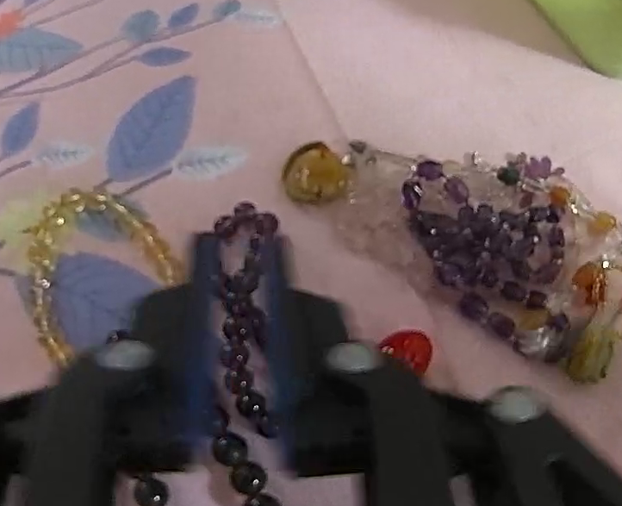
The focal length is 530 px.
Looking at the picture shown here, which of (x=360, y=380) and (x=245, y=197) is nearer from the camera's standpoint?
(x=360, y=380)

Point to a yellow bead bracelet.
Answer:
(90, 267)

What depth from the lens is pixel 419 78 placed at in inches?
7.69

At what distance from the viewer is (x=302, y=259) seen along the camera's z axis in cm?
16.0

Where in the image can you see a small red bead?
[408,349]

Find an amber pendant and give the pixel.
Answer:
(314,174)

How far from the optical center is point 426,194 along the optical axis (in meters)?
0.165

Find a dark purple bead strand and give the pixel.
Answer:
(245, 362)

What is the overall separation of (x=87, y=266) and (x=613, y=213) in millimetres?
176

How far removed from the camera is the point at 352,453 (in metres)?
0.073

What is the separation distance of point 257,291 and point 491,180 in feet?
0.282

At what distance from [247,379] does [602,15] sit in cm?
17.7

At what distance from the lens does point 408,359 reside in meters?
0.138

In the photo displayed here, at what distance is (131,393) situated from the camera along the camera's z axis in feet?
0.238

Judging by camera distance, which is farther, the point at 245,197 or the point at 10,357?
the point at 245,197

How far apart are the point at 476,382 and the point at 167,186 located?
0.115 metres

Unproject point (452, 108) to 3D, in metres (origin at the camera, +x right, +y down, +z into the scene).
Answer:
(0.054, -0.052, 0.188)

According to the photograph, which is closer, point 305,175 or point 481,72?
point 305,175

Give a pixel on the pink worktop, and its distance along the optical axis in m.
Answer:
(400,34), 0.208 m

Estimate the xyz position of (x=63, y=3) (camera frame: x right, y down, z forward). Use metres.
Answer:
(-0.125, -0.124, 0.226)

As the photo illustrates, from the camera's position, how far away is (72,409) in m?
0.066

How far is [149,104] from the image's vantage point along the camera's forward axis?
0.190 metres
